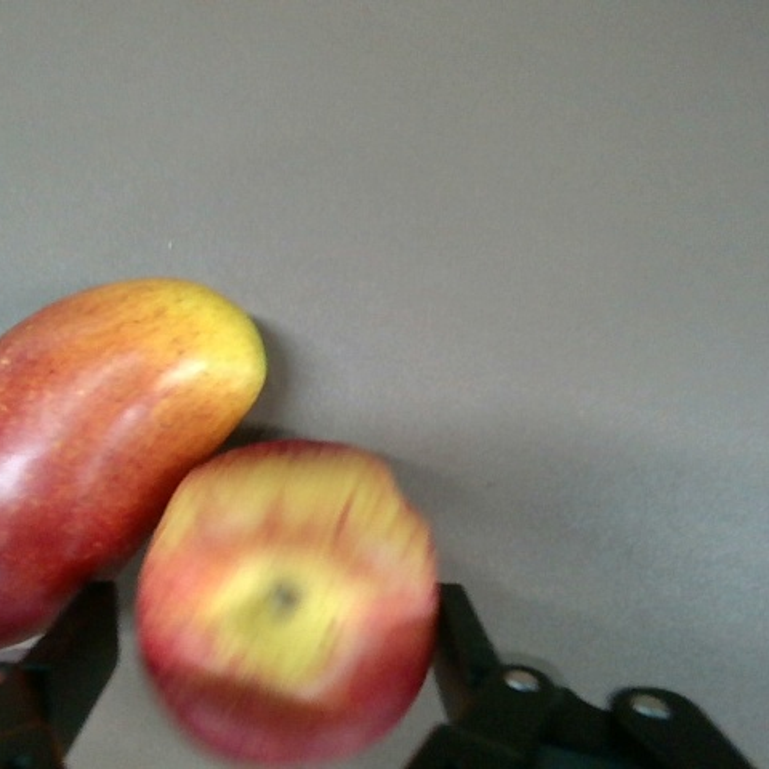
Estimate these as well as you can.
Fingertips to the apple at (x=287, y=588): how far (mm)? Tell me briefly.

Something like 51 millimetres.

